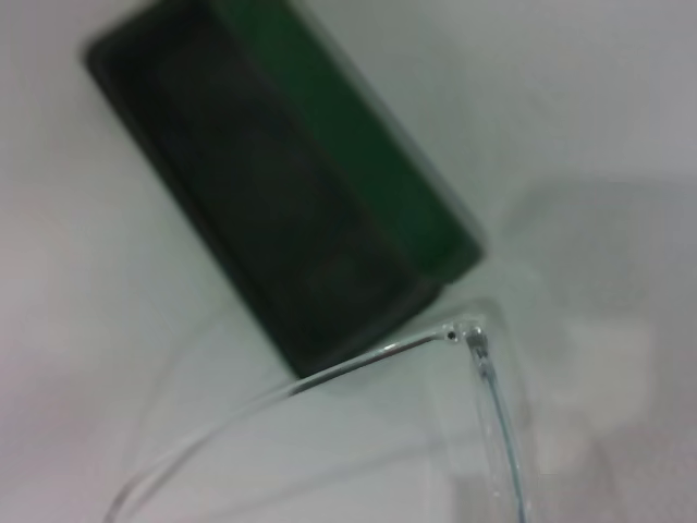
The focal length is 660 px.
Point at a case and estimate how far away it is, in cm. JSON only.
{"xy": [295, 218], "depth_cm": 24.7}
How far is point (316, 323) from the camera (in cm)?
23.7
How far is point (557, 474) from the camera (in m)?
0.22
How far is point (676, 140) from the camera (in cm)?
25.2
